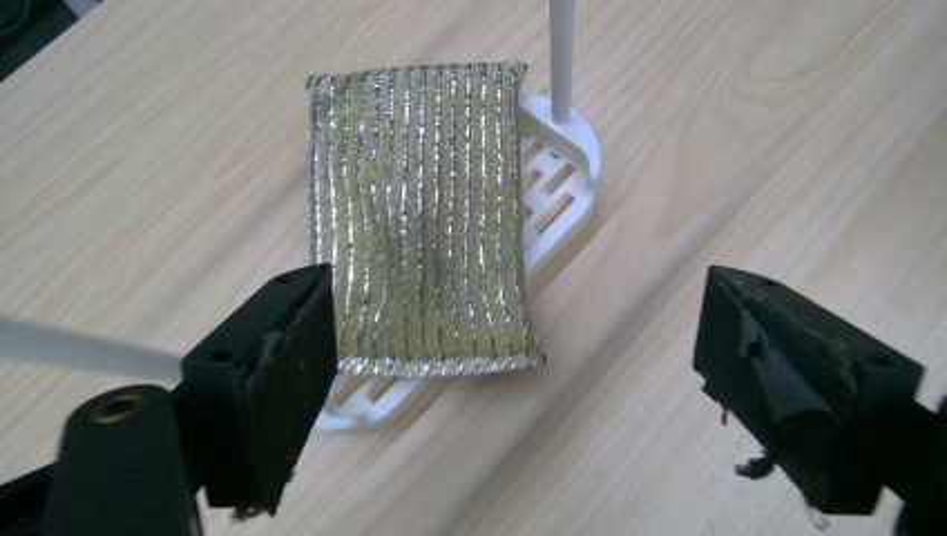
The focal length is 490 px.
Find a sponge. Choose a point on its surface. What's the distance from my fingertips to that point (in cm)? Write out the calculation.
Where the fingertips would meet: pixel (515, 300), depth ≈ 11.4 cm
Sponge: pixel (421, 211), depth ≈ 19.4 cm
Ahead = object depth - fingertip depth = 19.4 - 11.4 = 8.0 cm
Right of the fingertips ≈ -3.1 cm
Down from the fingertips ≈ -3.0 cm
Distance = √(ahead² + right² + down²) = √(8.0² + (-3.1)² + (-3.0)²) = 9.1 cm
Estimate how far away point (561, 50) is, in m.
0.17
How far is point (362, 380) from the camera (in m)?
0.19
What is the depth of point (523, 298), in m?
0.19
